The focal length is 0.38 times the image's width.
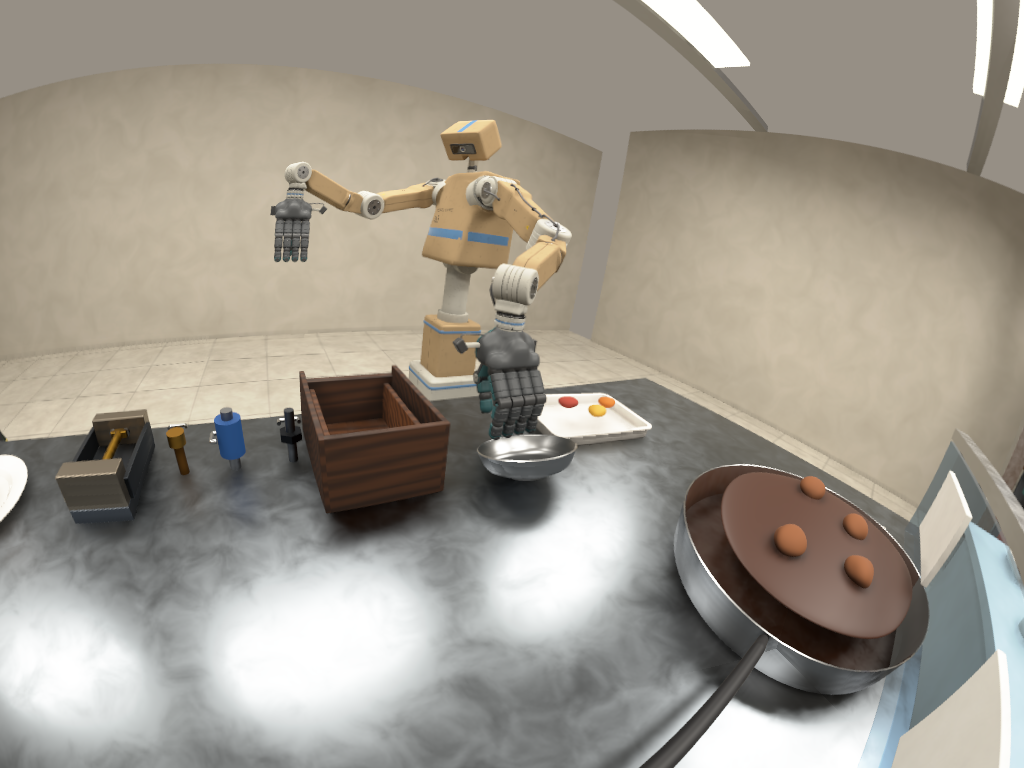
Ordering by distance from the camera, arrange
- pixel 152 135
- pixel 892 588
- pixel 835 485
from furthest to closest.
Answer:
1. pixel 152 135
2. pixel 835 485
3. pixel 892 588

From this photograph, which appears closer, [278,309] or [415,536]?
[415,536]

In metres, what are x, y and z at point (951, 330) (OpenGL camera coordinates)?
(4.040, 0.492, -1.913)

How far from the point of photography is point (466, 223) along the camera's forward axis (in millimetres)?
1264

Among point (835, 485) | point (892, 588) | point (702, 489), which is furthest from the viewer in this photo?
point (835, 485)

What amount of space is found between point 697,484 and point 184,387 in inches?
132.26

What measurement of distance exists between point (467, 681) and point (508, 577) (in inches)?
6.59

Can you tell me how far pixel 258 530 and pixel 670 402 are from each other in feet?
3.938

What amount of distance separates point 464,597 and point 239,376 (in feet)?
10.421

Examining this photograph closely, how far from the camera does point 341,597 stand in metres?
0.388

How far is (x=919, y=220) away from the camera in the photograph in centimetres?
201.0

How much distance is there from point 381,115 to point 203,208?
7.094 feet

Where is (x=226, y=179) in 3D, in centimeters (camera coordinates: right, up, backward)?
(-289.1, 207.1, -283.6)

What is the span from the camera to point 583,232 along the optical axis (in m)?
5.711

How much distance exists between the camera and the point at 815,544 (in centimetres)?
44.5

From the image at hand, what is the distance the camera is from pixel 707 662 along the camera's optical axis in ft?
1.168

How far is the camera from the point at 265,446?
24.75 inches

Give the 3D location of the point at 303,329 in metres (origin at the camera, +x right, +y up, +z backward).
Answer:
(-2.363, 0.618, -3.978)

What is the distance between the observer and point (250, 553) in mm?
403

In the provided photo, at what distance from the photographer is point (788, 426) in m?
3.501

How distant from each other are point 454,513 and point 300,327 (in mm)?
4163

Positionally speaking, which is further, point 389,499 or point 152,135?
point 152,135

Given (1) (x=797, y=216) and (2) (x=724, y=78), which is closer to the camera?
(2) (x=724, y=78)
